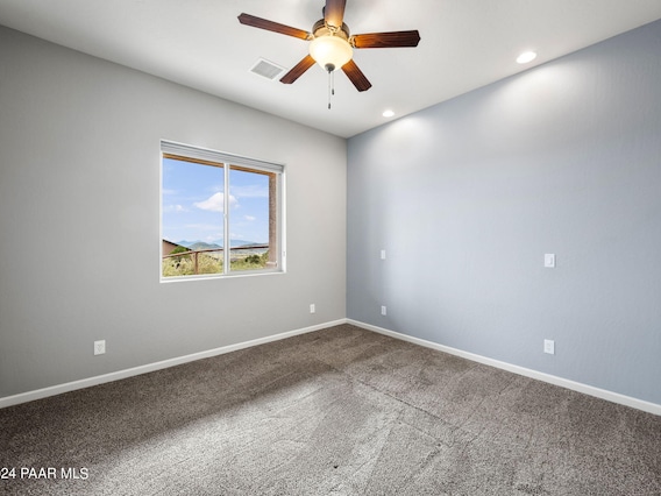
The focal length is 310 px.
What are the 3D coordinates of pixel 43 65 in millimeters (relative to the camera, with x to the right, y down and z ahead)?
(-2219, -1415, 2533)

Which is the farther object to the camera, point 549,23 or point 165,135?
point 165,135

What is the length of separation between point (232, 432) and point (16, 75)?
3038 millimetres

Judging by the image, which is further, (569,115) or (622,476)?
(569,115)

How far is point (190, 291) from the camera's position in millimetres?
3267

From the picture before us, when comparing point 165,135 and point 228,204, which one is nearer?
point 165,135

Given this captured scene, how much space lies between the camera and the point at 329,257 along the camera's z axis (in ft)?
14.7

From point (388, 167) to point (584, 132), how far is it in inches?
81.6

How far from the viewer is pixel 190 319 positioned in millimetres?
3263

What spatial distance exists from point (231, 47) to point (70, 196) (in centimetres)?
177

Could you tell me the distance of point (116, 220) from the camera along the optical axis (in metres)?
2.84

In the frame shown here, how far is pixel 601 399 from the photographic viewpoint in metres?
2.31

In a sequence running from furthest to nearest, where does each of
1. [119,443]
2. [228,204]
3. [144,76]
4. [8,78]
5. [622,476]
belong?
[228,204] → [144,76] → [8,78] → [119,443] → [622,476]

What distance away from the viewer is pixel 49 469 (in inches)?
69.0

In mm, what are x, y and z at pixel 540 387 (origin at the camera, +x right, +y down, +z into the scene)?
(1787, 1180, 2550)

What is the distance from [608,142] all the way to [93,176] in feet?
13.7

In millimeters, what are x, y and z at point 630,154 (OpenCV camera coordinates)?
(2249, -702, 2217)

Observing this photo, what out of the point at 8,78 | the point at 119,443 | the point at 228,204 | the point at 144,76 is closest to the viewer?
the point at 119,443

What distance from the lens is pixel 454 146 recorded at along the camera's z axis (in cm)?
332

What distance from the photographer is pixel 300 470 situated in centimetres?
169

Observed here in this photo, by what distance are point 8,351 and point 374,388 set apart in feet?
9.16

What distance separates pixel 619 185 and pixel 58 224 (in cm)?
439

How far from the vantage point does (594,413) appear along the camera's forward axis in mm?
2138
